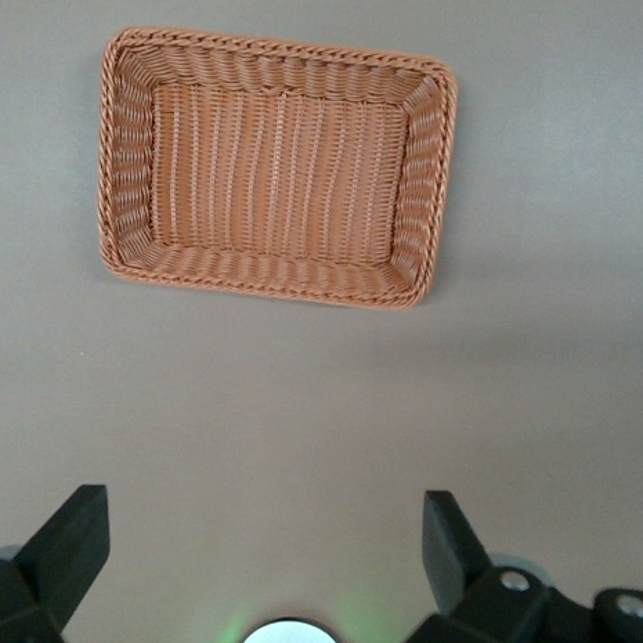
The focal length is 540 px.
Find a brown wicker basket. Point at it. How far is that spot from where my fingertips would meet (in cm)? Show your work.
Where the fingertips would meet: pixel (266, 519), depth ≈ 16.4 cm
Brown wicker basket: pixel (270, 166), depth ≈ 58.5 cm
Forward = object depth − fingertip depth = 58.5 − 16.4 = 42.1 cm
Right of the fingertips ≈ -2.2 cm
Down from the fingertips ≈ -22.6 cm
Distance = √(forward² + right² + down²) = √(42.1² + (-2.2)² + (-22.6)²) = 47.8 cm
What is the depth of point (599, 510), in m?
0.663
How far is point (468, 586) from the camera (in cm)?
11.1
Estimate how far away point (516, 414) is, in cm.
64.0
